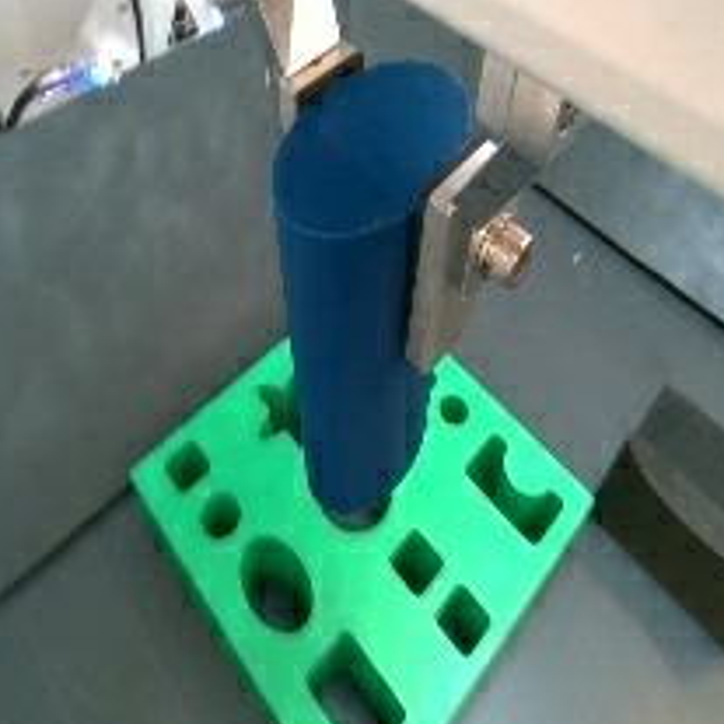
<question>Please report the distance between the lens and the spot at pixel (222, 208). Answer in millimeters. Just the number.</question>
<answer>442</answer>
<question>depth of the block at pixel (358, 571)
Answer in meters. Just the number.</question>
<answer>0.344</answer>
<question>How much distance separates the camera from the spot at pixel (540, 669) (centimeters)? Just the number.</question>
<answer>36.7</answer>
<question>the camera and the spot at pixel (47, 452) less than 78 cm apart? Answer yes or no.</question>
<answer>yes</answer>
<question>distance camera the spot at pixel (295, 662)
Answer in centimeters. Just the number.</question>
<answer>31.3</answer>
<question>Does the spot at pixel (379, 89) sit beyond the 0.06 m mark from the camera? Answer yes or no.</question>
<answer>yes</answer>
